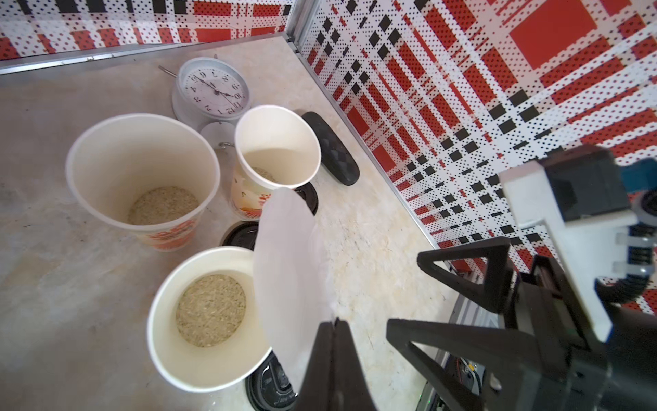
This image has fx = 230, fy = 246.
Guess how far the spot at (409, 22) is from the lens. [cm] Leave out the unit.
43.8

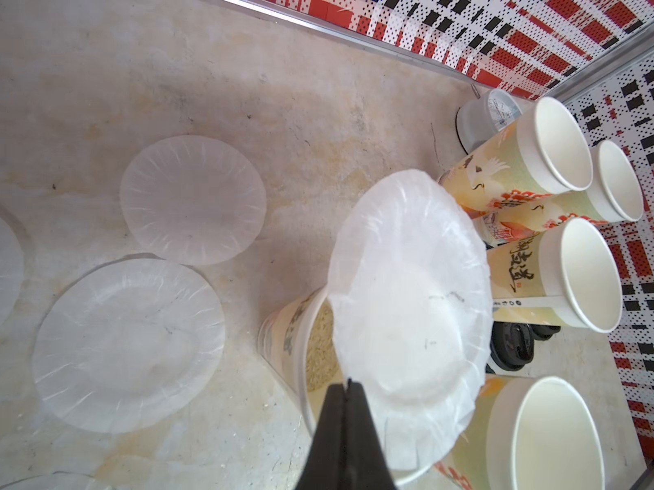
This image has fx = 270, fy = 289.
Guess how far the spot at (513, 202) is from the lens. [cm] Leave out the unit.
27.5

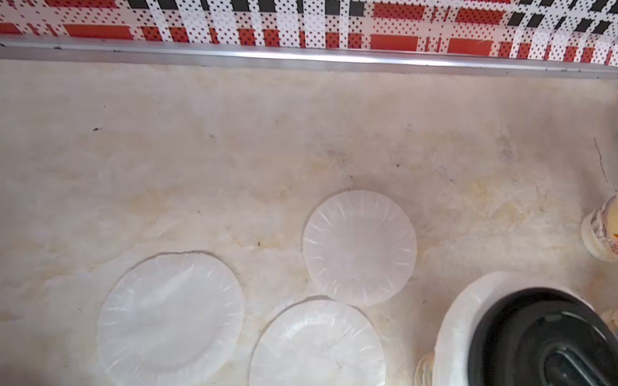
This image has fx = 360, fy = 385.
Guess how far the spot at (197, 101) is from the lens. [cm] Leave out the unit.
46.1

